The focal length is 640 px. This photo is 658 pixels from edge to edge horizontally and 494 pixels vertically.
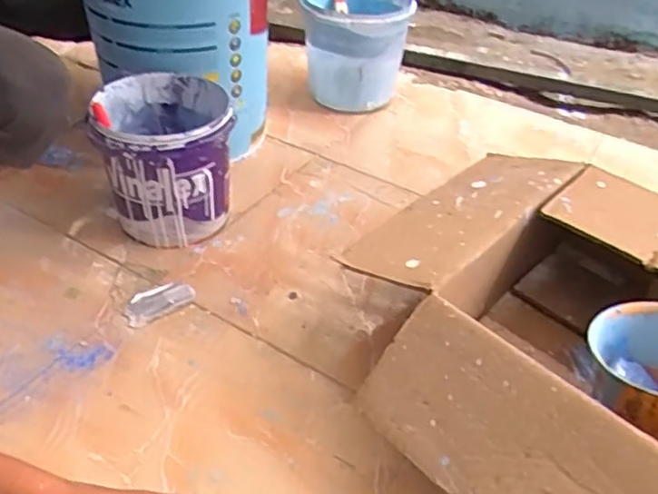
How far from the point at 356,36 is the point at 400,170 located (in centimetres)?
26.8

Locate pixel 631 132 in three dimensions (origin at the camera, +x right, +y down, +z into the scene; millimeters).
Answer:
(594, -226, 1258)

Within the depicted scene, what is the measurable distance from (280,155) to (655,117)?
746mm

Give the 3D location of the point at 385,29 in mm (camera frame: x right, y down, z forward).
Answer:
(106, -408, 1202)

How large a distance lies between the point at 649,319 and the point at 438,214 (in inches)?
10.62

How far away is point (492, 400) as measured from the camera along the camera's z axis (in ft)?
1.936

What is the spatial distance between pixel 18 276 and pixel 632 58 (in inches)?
54.66

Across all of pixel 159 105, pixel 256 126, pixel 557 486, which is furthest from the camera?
pixel 256 126

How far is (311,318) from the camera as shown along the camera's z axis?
0.849 meters

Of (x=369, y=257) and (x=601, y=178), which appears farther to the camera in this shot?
(x=601, y=178)

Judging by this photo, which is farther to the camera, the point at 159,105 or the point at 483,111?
the point at 483,111

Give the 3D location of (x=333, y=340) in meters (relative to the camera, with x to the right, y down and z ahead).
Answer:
(0.006, 0.120, 0.823)

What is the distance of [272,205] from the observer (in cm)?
103.1

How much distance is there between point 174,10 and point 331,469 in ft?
2.189

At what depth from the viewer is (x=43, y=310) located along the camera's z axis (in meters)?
0.830

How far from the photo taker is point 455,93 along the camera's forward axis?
1368 mm

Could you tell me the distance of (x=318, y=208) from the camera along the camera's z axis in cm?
103.3

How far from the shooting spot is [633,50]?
1.517m

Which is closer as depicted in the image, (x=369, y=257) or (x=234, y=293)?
(x=369, y=257)

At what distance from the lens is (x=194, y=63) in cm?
97.1

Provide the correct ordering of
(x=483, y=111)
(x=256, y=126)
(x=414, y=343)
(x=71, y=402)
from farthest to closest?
(x=483, y=111), (x=256, y=126), (x=71, y=402), (x=414, y=343)

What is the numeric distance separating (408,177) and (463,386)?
0.555 metres

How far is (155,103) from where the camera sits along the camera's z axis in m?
0.985
